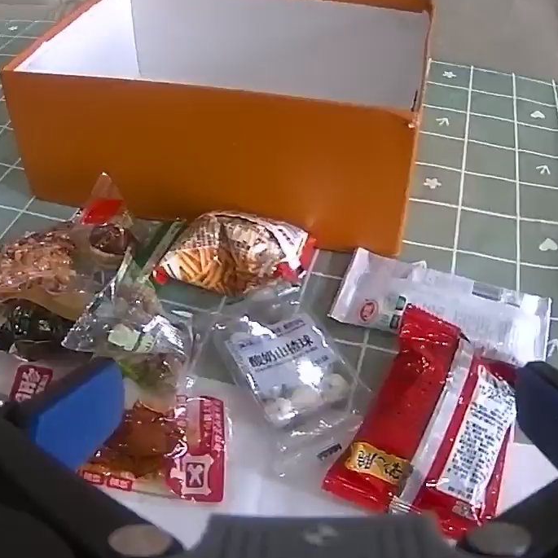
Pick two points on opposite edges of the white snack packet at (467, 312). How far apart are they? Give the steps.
True size ≈ 13.8 cm
Edge pixels: (342, 282), (547, 332)
Size in the image = sqrt((547 - 342)^2 + (332 - 282)^2) = 211 px
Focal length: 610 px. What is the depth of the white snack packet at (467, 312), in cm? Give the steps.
Distance from the camera = focal length * true size / size in the image = 610 * 13.8 / 211 = 39.9 cm
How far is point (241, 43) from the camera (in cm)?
56.6
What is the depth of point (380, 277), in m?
0.400
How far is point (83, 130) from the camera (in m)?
0.399
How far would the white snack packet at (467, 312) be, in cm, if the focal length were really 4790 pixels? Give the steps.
Distance from the camera = focal length * true size / size in the image = 4790 * 13.8 / 211 = 313.3 cm
